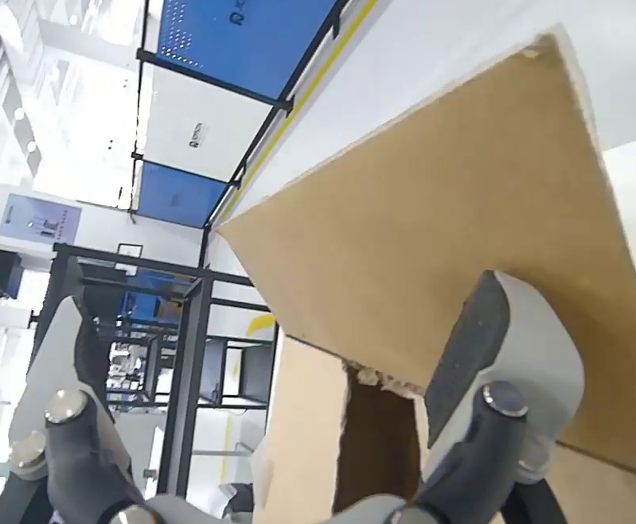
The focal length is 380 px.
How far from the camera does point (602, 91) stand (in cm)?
89.6

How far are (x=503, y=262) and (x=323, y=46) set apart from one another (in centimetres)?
293.8

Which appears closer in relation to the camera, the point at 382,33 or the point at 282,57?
the point at 382,33

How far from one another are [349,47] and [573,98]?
251.9 centimetres

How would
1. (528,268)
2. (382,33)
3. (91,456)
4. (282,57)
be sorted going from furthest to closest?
(282,57), (382,33), (528,268), (91,456)

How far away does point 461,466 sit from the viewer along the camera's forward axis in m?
0.067

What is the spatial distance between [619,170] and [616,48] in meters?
0.884

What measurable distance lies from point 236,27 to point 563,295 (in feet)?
9.188

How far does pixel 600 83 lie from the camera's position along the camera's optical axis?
90.8 cm

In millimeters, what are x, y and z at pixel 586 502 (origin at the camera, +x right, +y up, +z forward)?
(87, -79, 124)

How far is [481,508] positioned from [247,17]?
2.777 m

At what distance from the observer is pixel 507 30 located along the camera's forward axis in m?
1.198

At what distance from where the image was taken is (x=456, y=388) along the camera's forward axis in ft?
0.282

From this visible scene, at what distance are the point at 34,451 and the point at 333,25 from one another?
2840mm

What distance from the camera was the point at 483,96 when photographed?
0.081 meters

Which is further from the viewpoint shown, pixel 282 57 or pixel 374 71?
pixel 282 57

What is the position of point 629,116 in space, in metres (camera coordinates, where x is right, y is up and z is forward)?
(0.675, 0.310, 0.834)

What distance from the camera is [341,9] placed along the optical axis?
234.4cm

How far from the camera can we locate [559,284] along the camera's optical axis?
0.094 meters

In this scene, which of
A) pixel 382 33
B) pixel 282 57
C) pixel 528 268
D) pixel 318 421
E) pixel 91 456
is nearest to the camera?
pixel 91 456

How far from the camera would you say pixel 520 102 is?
0.079m

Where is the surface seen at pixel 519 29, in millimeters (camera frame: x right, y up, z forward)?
(608, 693, 1156)

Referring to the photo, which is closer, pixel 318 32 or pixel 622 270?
pixel 622 270
